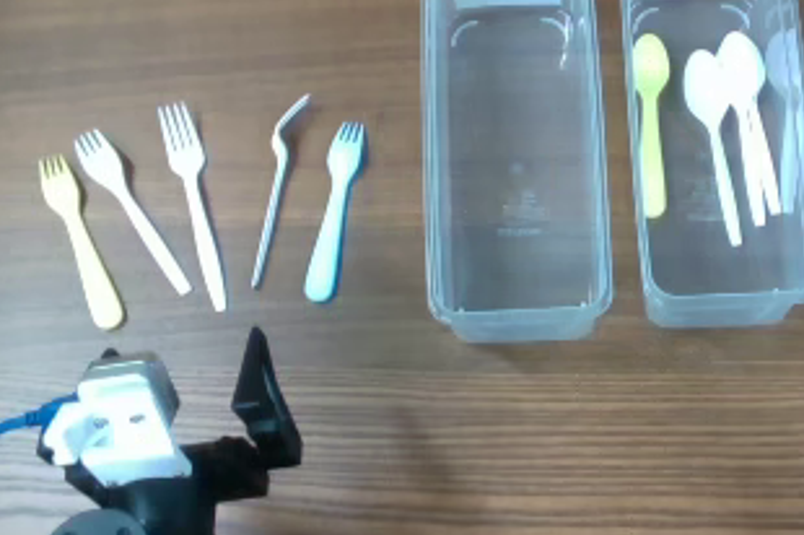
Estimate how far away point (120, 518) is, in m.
0.596
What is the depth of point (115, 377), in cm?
76.4
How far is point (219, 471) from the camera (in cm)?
69.9
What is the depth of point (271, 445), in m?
0.720
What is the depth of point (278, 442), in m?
0.718
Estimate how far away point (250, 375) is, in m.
0.715
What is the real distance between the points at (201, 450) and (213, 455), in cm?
0.9
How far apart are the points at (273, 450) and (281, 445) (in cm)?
0.9
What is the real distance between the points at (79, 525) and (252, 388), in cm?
13.9
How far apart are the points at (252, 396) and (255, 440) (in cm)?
3.2
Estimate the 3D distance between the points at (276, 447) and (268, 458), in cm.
1.6
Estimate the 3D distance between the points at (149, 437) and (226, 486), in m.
0.056
